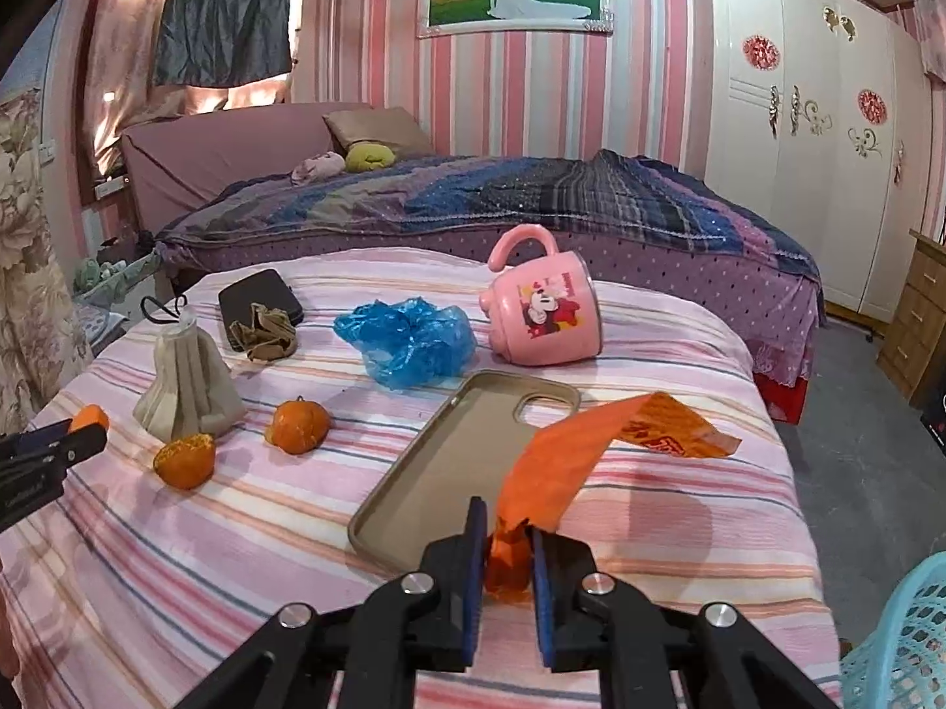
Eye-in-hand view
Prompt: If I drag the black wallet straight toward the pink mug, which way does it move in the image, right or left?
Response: Right.

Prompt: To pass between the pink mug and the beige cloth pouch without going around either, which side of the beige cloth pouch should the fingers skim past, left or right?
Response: Right.

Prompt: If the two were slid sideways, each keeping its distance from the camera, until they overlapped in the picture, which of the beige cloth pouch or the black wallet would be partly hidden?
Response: The black wallet.

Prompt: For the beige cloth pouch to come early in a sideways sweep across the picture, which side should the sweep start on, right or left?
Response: Left.

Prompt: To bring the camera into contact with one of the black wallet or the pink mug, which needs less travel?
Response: The pink mug.

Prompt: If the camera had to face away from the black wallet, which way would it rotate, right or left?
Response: Right.

